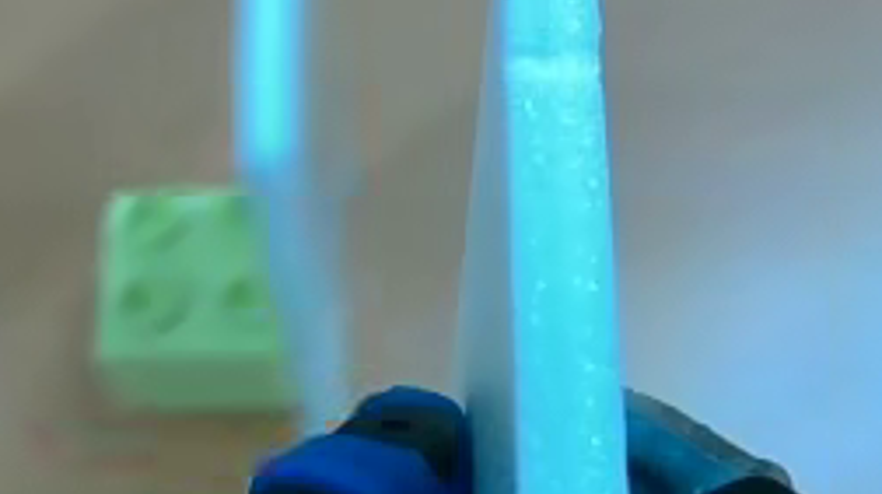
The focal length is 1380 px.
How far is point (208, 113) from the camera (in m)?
0.252
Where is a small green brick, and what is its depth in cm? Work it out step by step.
Position in the image: (183, 303)
Opposite edges: (194, 190), (194, 408)
Size in pixels = 408 − 190 = 218 px
Real size ≈ 3.4 cm
Distance from the camera = focal length × real size / size in pixels = 1380 × 3.4 / 218 = 21.5 cm
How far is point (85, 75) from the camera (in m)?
0.255
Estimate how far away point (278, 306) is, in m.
0.207
